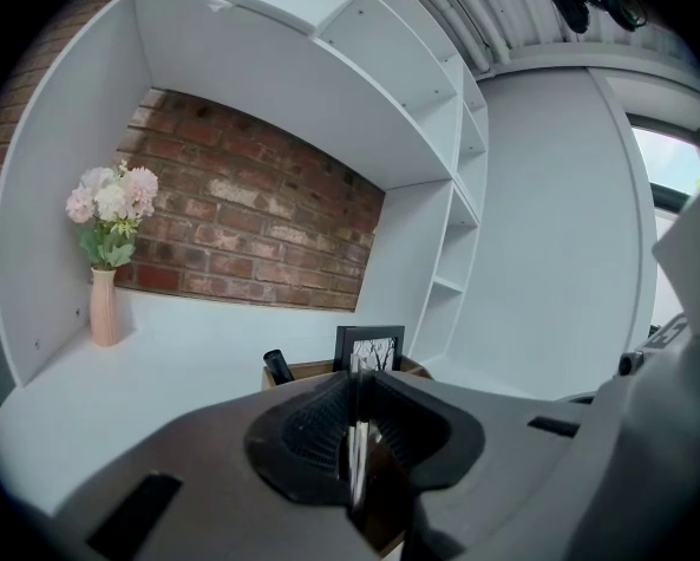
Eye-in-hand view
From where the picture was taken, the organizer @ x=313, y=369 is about 18 centimetres away.
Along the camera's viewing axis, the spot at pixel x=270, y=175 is 42 centimetres out.
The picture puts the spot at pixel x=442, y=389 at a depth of 7 centimetres.
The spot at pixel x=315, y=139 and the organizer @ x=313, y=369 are 48 centimetres apart.
